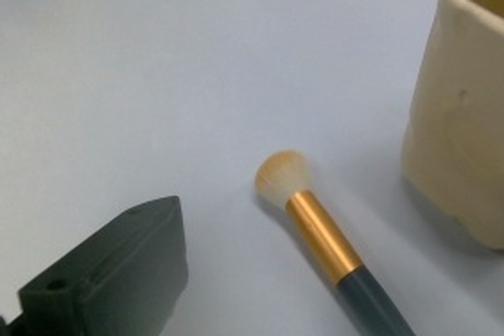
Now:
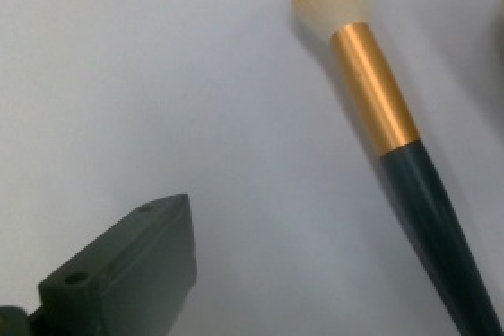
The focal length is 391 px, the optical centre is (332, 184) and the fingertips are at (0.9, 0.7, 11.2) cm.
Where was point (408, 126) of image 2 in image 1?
[352, 256]
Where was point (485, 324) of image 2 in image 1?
out of view
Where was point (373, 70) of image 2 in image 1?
[320, 221]
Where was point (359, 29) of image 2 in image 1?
[305, 195]
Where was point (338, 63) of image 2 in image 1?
[293, 221]
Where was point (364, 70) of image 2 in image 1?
[313, 222]
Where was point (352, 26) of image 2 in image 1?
[300, 193]
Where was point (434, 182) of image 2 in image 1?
[380, 293]
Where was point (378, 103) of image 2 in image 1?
[327, 243]
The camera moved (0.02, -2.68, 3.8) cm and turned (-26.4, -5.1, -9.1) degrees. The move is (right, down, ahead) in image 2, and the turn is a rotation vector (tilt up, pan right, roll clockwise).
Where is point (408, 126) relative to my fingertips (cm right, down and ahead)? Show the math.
Match in image 1: (352, 256)
Lens distortion: small
With the camera's turn undone = (352, 256) rotated by (26.4, 5.1, 9.1) degrees = (391, 78)
Disparity in y = 78 - 126 = -48 px
Pixels from centre = 78 - 184 = -106 px
Depth = (focal length * move down - pixels from centre * move ahead) / disparity = (391 * (-2.68) - (-106) * 3.8) / (-48) = (-1047.88 - (-402.8)) / (-48) = -645.08 / (-48) = 13.4 cm
Right of the camera = (x - centre x) * depth / focal length = (408 - 332) * 13.4 / 391 = 2.6 cm
Down from the camera = (y - centre y) * depth / focal length = (126 - 184) * 13.4 / 391 = -2.0 cm
Offset = (right, down, depth) - fingertips = (2.6, -2.0, 13.4) - (0.9, 0.7, 11.2) = (1.7, -2.7, 2.2) cm
Between the fingers? no
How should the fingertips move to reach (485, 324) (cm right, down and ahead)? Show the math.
Match in image 1: out of view, so can't triangulate
Depth: about 12.9 cm
Right of the camera = (x - centre x) * depth / focal length = (485 - 332) * 12.9 / 391 = 5.0 cm
Down from the camera = (y - centre y) * depth / focal length = (324 - 184) * 12.9 / 391 = 4.6 cm
Offset = (right, down, depth) - fingertips = (5.0, 4.6, 12.9) - (0.9, 0.7, 11.2) = (4.1, 3.9, 1.7) cm
Between the fingers? no
